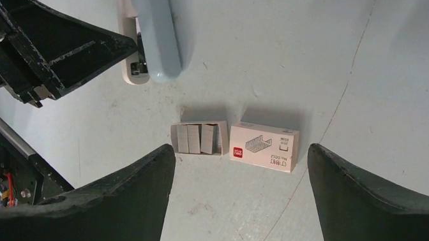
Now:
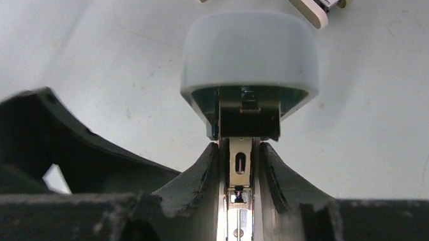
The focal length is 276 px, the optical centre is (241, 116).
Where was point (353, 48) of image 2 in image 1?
out of view
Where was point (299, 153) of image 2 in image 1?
[212, 43]
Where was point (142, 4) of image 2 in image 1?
out of view
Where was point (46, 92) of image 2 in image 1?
moved
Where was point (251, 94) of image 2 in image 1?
moved
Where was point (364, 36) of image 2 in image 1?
out of view
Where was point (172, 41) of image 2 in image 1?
out of view
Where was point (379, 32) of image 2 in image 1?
out of view
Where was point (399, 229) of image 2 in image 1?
on the gripper
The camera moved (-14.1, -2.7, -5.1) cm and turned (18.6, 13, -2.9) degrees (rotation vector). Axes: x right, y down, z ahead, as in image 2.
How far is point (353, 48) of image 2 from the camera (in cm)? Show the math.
Match in image 1: out of view, so can't triangulate
Depth by eye: about 29.7 cm
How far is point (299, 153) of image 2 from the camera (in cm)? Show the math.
Match in image 1: (212, 43)
Lens distortion: small
Corrected for the turn = (212, 43) rotated by (-18.6, -13, 2.9) degrees = (149, 130)
Disparity in x = 149 - 299 = -150 px
Pixels from centre = 149 - 241 = -92 px
Depth = (focal length * move right - pixels from centre * move ahead) / disparity = (276 * (-14.1) - (-92) * (-5.1)) / (-150) = (-3891.6 - 469.2) / (-150) = -4360.8 / (-150) = 29.1 cm
